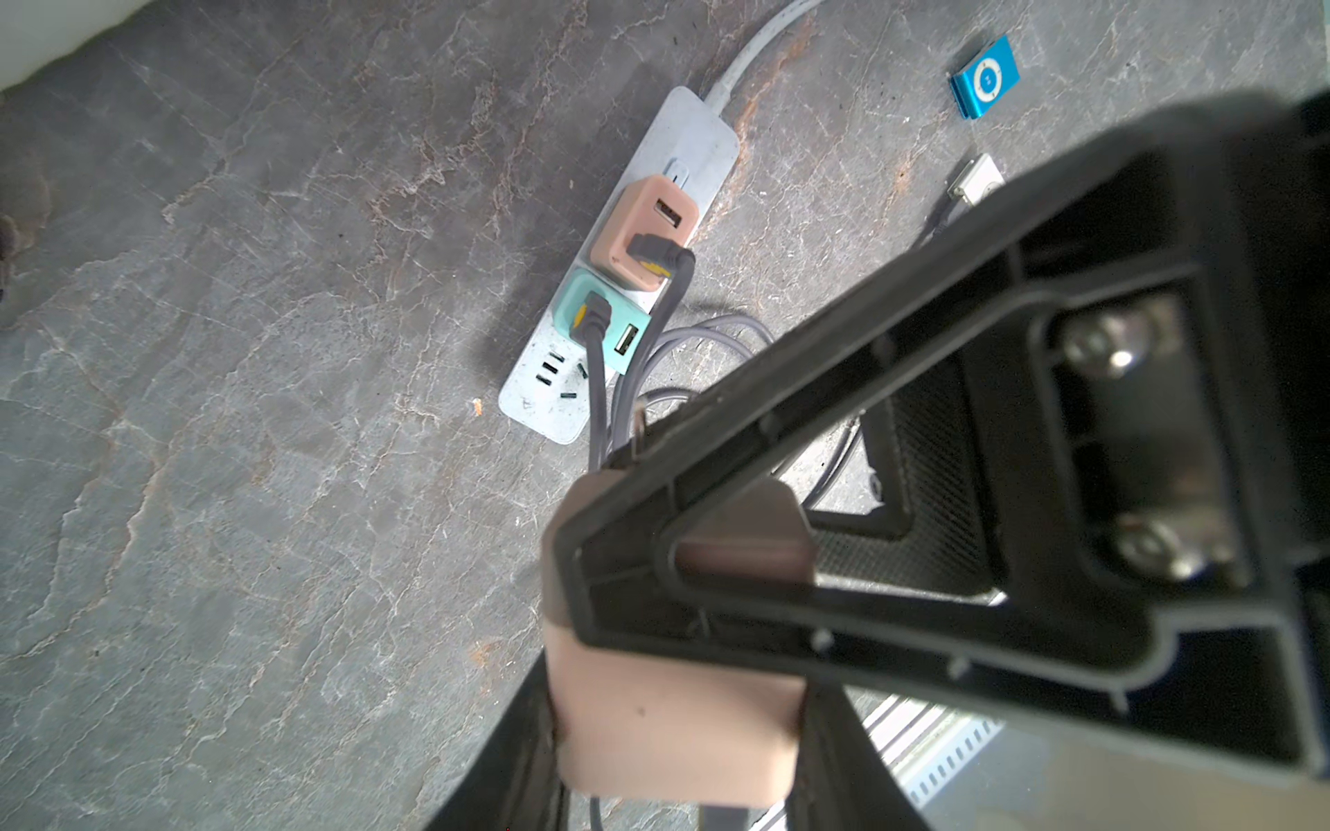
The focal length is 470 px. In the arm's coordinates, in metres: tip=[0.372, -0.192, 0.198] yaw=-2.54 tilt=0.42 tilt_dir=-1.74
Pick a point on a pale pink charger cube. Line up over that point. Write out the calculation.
Pale pink charger cube: pixel (669, 719)
Going straight down, the gripper lands at: (672, 665)
Offset right in the image ≈ -0.007 m
Offset up in the image ≈ 0.007 m (measured parallel to the ground, though from here the point appears below the landing spot)
Image right, in the arm's axes = (cos(yaw), sin(yaw)) = (cos(-2.54), sin(-2.54)) = (-0.824, -0.566)
Image up, in the arm's axes = (-sin(yaw), cos(yaw)) = (0.566, -0.824)
Move = offset right · image right + offset up · image up = -0.007 · (-0.824, -0.566) + 0.007 · (0.566, -0.824) = (0.010, -0.002) m
Goal = tip + move = (0.372, -0.192) + (0.010, -0.002) = (0.382, -0.194) m
Length of the move = √(0.010² + (-0.002)²) = 0.010 m
Lined up already (within 0.02 m)? 0.010 < 0.02, so yes
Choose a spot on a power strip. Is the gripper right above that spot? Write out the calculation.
Power strip: pixel (702, 133)
Going straight down, the gripper lands at: (672, 665)
Offset right in the image ≈ 0.063 m
Offset up in the image ≈ 0.150 m
Image right, in the arm's axes = (cos(yaw), sin(yaw)) = (cos(-2.54), sin(-2.54)) = (-0.824, -0.566)
Image up, in the arm's axes = (-sin(yaw), cos(yaw)) = (0.566, -0.824)
Move = offset right · image right + offset up · image up = 0.063 · (-0.824, -0.566) + 0.150 · (0.566, -0.824) = (0.033, -0.159) m
Goal = tip + move = (0.372, -0.192) + (0.033, -0.159) = (0.405, -0.351) m
Length of the move = √(0.033² + (-0.159)²) = 0.162 m
Lined up (within 0.02 m)? 0.162 ≥ 0.02, so no
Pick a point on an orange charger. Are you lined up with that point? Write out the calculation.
Orange charger: pixel (625, 208)
Going straight down, the gripper lands at: (672, 665)
Offset right in the image ≈ 0.016 m (measured parallel to the ground, though from here the point appears left of the landing spot)
Offset up in the image ≈ 0.107 m
Image right, in the arm's axes = (cos(yaw), sin(yaw)) = (cos(-2.54), sin(-2.54)) = (-0.824, -0.566)
Image up, in the arm's axes = (-sin(yaw), cos(yaw)) = (0.566, -0.824)
Move = offset right · image right + offset up · image up = 0.016 · (-0.824, -0.566) + 0.107 · (0.566, -0.824) = (0.047, -0.097) m
Goal = tip + move = (0.372, -0.192) + (0.047, -0.097) = (0.419, -0.289) m
Length of the move = √(0.047² + (-0.097)²) = 0.108 m
Lined up (within 0.02 m)? 0.108 ≥ 0.02, so no
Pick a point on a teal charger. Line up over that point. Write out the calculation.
Teal charger: pixel (569, 291)
Going straight down, the gripper lands at: (672, 665)
Offset right in the image ≈ -0.008 m
Offset up in the image ≈ 0.076 m
Image right, in the arm's axes = (cos(yaw), sin(yaw)) = (cos(-2.54), sin(-2.54)) = (-0.824, -0.566)
Image up, in the arm's axes = (-sin(yaw), cos(yaw)) = (0.566, -0.824)
Move = offset right · image right + offset up · image up = -0.008 · (-0.824, -0.566) + 0.076 · (0.566, -0.824) = (0.050, -0.058) m
Goal = tip + move = (0.372, -0.192) + (0.050, -0.058) = (0.422, -0.250) m
Length of the move = √(0.050² + (-0.058)²) = 0.077 m
Lined up already (within 0.02 m)? 0.077 ≥ 0.02, so no
